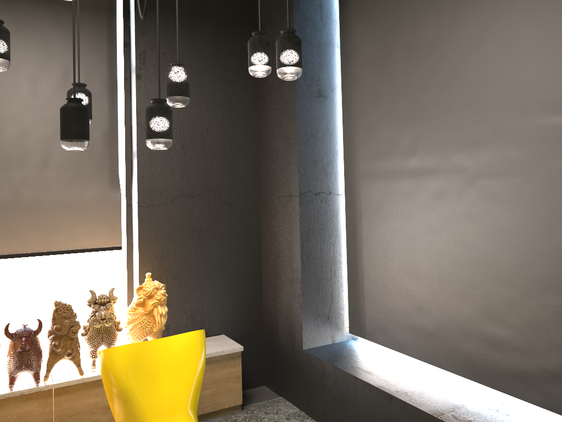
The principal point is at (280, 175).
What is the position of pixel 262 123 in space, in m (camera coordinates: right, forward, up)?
(-0.17, 4.41, 0.47)

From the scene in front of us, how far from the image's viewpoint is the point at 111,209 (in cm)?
402

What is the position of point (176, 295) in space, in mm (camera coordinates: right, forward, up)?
(-871, 4042, -999)

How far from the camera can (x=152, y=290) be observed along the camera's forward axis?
11.4ft

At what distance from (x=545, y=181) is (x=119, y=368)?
253cm

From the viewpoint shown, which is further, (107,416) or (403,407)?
(107,416)

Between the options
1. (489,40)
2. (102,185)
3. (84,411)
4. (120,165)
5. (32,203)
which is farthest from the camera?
(120,165)

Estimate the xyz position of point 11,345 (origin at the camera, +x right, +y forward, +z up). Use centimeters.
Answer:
(-171, 309, -108)

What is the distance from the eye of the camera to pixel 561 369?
2468 millimetres

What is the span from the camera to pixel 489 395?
289 cm

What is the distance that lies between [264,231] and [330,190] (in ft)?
2.54

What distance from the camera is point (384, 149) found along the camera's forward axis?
11.9 ft

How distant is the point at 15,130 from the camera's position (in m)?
3.71

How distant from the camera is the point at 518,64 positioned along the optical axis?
266cm

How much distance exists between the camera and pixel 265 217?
4.36m

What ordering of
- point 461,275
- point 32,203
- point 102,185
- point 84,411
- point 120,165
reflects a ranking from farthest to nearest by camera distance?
1. point 120,165
2. point 102,185
3. point 32,203
4. point 84,411
5. point 461,275

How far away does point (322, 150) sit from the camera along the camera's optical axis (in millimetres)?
4000

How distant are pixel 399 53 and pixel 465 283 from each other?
1.64m

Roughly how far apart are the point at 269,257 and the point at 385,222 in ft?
3.89

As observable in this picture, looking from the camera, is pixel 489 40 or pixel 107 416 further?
pixel 107 416

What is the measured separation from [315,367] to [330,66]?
2.41 meters

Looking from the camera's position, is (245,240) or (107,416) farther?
(245,240)

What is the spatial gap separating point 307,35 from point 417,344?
250 cm
